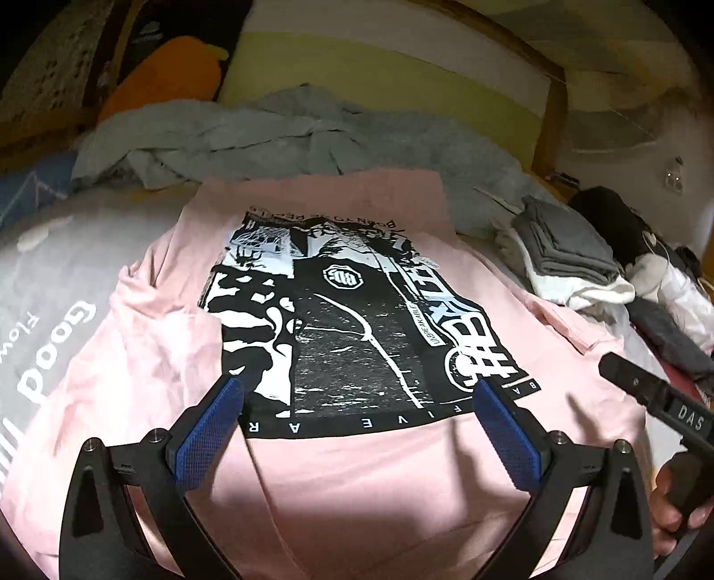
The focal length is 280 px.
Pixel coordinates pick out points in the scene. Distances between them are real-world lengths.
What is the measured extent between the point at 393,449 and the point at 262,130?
64.0 centimetres

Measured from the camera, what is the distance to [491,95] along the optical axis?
0.851 meters

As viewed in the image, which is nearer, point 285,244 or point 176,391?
point 176,391

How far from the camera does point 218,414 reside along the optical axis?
0.085 m

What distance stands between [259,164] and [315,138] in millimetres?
136

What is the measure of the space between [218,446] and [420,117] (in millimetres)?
985

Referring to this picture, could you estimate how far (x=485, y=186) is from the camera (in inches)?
24.37

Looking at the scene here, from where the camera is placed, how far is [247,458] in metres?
0.093

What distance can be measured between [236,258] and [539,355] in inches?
11.36

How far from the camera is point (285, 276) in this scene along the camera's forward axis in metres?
0.232

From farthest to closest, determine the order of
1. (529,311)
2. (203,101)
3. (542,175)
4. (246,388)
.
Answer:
(542,175) → (203,101) → (529,311) → (246,388)

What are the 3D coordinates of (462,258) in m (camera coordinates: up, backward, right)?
(0.052, -0.348, 0.145)

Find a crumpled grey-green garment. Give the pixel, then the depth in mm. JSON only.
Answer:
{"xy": [250, 134], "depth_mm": 502}

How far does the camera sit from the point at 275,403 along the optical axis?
0.416 ft

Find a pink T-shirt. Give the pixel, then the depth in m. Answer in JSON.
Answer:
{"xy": [147, 348], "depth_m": 0.112}

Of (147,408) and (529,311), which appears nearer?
(147,408)

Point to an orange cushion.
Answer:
(170,76)

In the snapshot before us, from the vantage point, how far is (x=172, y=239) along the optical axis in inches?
8.92

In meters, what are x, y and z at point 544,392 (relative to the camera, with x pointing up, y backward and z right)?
(-0.071, -0.160, 0.142)

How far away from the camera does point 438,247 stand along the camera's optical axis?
0.372 m
